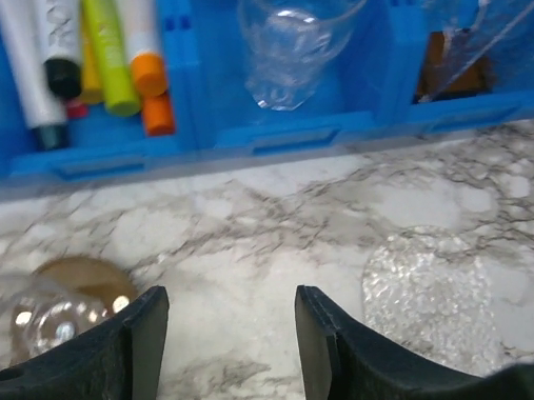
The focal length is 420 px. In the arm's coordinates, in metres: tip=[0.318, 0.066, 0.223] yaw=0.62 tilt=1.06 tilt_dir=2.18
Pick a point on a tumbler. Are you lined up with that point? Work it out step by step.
Tumbler: at (6, 319)
Spot straight below the gripper: (235, 307)
Gap right in the picture: about -0.188 m
Gap up in the picture: about -0.009 m
Picture right, in the arm's axes = (cos(yaw), sin(yaw)) = (cos(0.62), sin(0.62)) = (0.814, 0.581)
Picture up, in the arm's axes = (-sin(yaw), cos(yaw)) = (-0.581, 0.814)
Move = gap right * picture right + gap up * picture up = -0.188 * (0.814, 0.581) + (-0.009) * (-0.581, 0.814) = (-0.148, -0.117) m
Goal = tip + move = (0.318, 0.066) + (-0.148, -0.117) = (0.170, -0.051) m
Length of the move = sqrt((-0.148)^2 + (-0.117)^2) = 0.189 m
Lined up (within 0.02 m)? 0.189 >= 0.02, so no
